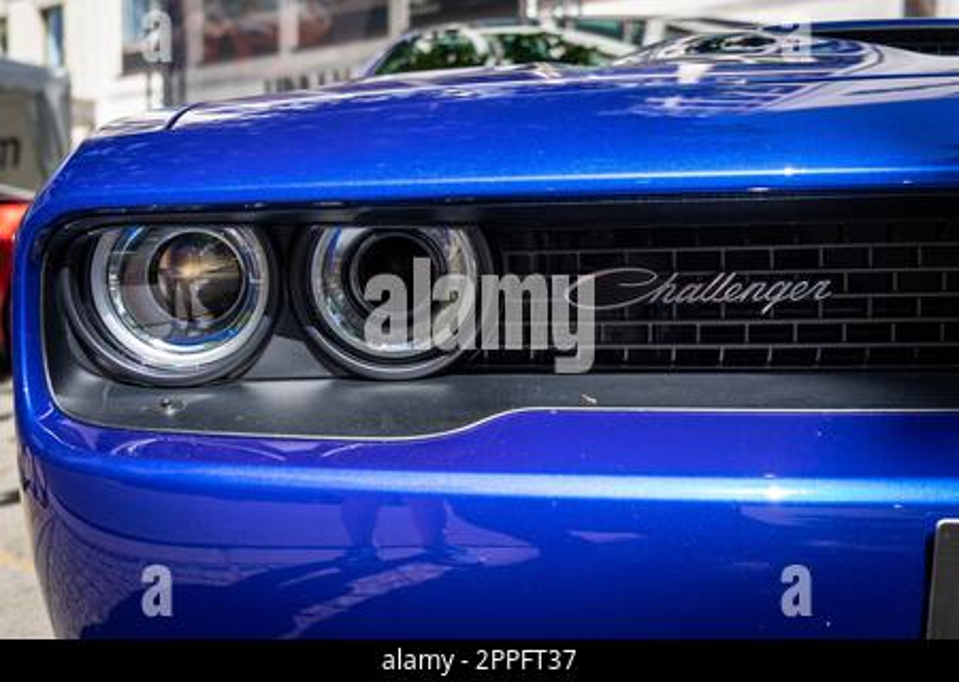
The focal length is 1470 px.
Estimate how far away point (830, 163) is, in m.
1.157
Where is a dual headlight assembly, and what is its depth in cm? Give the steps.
Pixel: (248, 290)
Endpoints: (69, 303), (478, 278)
Size in pixels = √((478 - 69)² + (303 - 278)²) = 410 px
True size ≈ 36.6 cm
Distance from the camera = focal length × true size / size in pixels = 1470 × 36.6 / 410 = 131.2 cm
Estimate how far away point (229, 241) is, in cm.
129.8
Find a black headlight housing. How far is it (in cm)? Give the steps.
Pixel: (171, 299)
Endpoints: (60, 295), (278, 301)
Size in pixels = √((278 - 60)² + (301 - 295)²) = 218 px
True size ≈ 19.4 cm
Distance from the camera = focal length × true size / size in pixels = 1470 × 19.4 / 218 = 130.8 cm
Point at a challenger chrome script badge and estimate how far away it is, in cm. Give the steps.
Pixel: (693, 290)
Endpoints: (570, 288), (832, 293)
Size in pixels = √((832 - 570)² + (293 - 288)²) = 262 px
True size ≈ 23.0 cm
Distance from the camera = focal length × true size / size in pixels = 1470 × 23.0 / 262 = 129.0 cm
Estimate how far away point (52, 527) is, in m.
1.218
